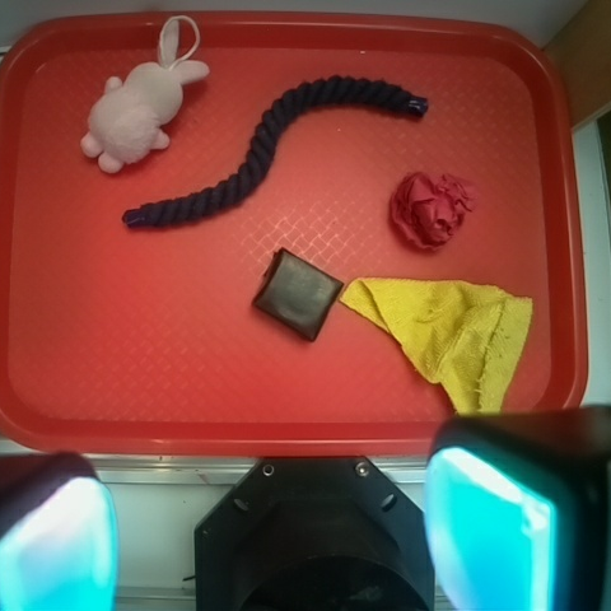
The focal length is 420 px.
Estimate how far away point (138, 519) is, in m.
0.259
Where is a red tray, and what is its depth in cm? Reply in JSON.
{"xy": [0, 330], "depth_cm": 25.9}
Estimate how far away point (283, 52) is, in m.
0.290
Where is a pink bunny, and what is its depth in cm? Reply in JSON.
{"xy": [134, 115], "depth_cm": 25.8}
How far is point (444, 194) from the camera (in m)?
0.258
